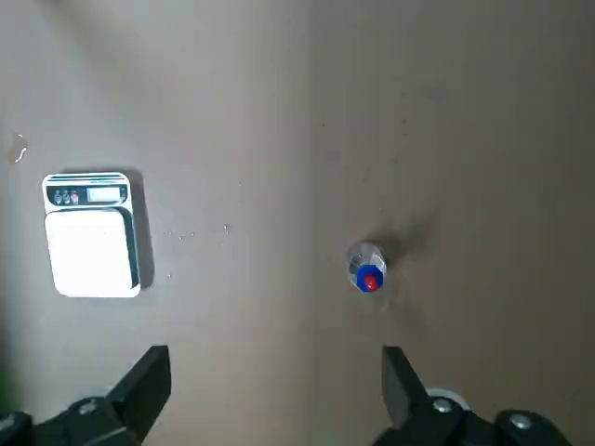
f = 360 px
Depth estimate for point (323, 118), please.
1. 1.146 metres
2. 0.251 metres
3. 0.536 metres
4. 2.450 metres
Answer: 3.
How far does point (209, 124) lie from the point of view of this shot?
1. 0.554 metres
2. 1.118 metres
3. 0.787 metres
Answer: 1.
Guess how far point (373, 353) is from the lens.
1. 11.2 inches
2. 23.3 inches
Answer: 2.
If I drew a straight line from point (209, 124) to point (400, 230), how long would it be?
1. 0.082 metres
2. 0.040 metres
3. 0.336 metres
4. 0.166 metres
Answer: 3.
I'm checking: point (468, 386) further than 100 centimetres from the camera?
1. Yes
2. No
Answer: 2.
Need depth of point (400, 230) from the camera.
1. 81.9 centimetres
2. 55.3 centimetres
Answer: 2.
